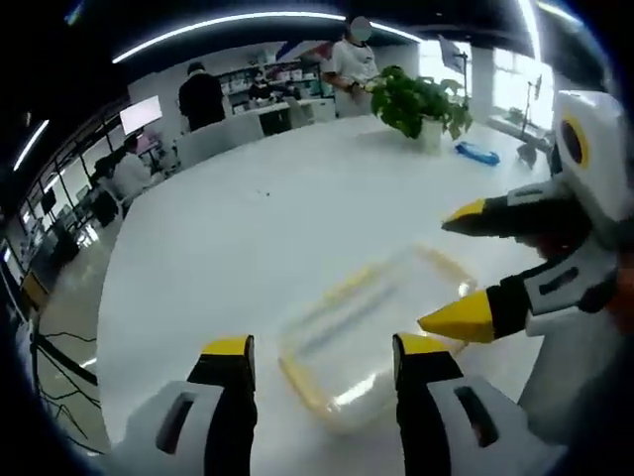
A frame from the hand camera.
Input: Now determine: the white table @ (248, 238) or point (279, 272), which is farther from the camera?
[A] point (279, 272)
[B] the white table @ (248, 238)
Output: [B] the white table @ (248, 238)
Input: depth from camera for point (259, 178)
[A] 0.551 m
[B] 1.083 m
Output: [A] 0.551 m
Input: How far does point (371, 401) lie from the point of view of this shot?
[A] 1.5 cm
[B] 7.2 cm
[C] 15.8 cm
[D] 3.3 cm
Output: [C] 15.8 cm
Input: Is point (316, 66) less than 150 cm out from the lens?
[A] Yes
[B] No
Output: [B] No
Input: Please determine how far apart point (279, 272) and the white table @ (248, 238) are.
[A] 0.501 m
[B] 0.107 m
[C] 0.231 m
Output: [B] 0.107 m
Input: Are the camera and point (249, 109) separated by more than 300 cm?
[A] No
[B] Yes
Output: [B] Yes
